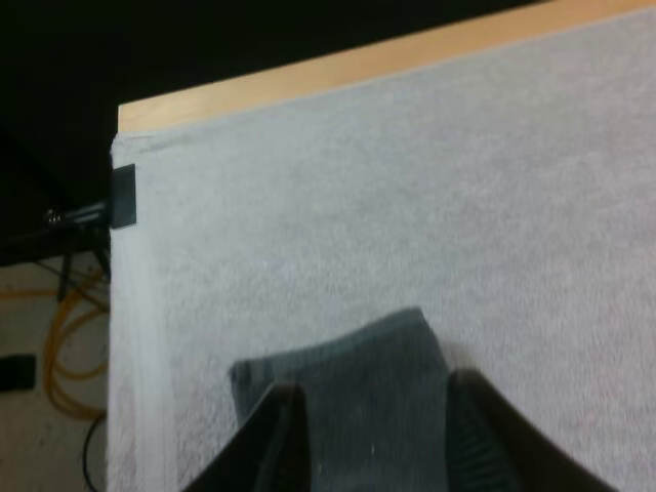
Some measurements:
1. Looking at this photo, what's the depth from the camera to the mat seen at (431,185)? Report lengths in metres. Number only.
0.530
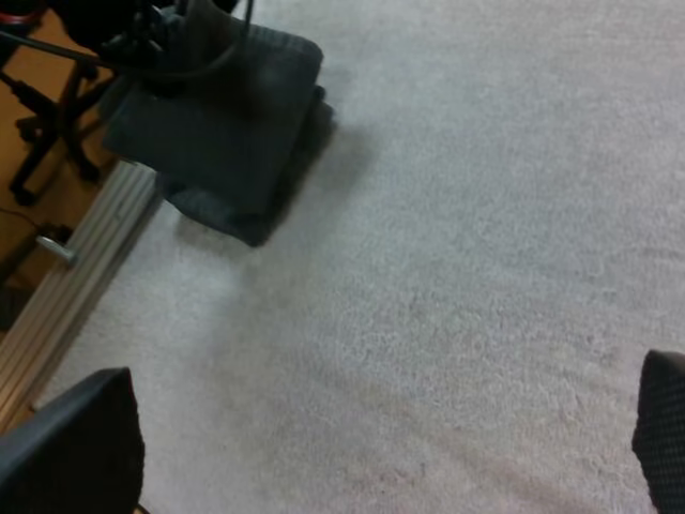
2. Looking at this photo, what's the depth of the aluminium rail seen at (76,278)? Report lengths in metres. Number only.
0.666
